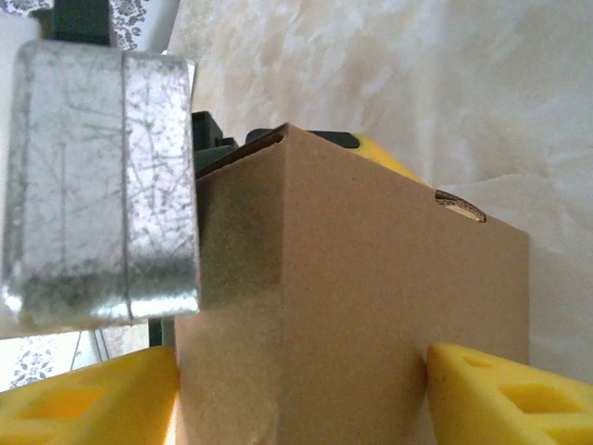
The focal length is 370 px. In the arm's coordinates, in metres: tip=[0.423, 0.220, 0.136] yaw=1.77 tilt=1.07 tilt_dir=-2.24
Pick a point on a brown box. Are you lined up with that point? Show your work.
Brown box: pixel (338, 269)
Where the gripper would land if lowered straight down: (495, 348)
Error right in the picture ~ 0.024 m, ignoring height (the point only appears left of the landing spot because of the viewpoint)
Error up in the picture ~ 0.020 m
Picture right, in the arm's axes = (cos(yaw), sin(yaw)) = (cos(1.77), sin(1.77)) = (-0.198, 0.980)
Picture up, in the arm's axes = (-sin(yaw), cos(yaw)) = (-0.980, -0.198)
Move = error right * picture right + error up * picture up = 0.024 * (-0.198, 0.980) + 0.020 * (-0.980, -0.198) = (-0.024, 0.020) m
New position = tip + move = (0.423, 0.220) + (-0.024, 0.020) = (0.399, 0.240) m
Length of the move = sqrt((-0.024)**2 + 0.020**2) = 0.031 m
Lined up (within 0.02 m)? 0.031 >= 0.02, so no
